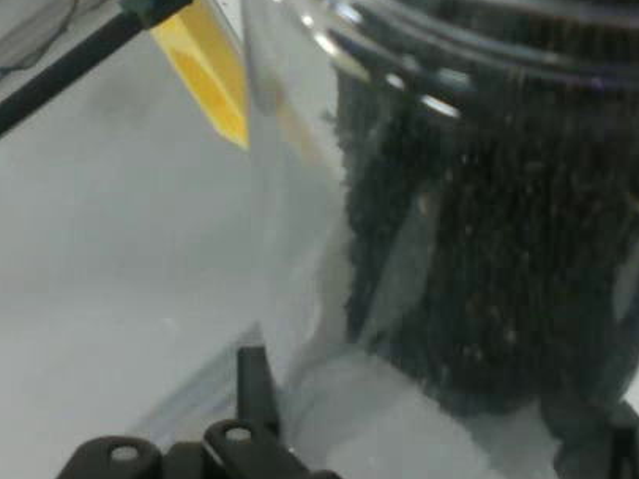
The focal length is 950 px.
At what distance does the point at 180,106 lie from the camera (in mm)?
1455

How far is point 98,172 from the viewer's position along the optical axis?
4.640 ft

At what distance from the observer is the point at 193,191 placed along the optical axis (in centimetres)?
128.8

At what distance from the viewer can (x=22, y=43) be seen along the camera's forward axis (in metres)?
1.982

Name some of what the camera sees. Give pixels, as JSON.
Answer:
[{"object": "jar", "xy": [504, 141]}]

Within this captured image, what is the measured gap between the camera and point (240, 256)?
1153mm

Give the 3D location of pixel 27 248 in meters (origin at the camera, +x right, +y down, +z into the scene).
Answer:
(-0.419, 0.013, 1.348)

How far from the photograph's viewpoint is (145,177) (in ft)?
4.460

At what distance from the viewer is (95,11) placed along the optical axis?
1901mm

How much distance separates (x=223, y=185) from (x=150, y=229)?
11.4cm

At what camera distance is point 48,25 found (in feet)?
6.533

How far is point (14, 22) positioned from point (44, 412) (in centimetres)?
124.2

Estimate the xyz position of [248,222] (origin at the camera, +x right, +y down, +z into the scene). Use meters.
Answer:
(-0.089, -0.021, 1.194)

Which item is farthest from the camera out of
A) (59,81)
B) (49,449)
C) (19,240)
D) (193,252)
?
(19,240)

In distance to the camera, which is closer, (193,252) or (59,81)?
(59,81)

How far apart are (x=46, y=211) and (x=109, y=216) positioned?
13.3cm

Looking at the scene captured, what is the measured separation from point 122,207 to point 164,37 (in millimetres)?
460

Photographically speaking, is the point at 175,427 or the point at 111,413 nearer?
the point at 175,427
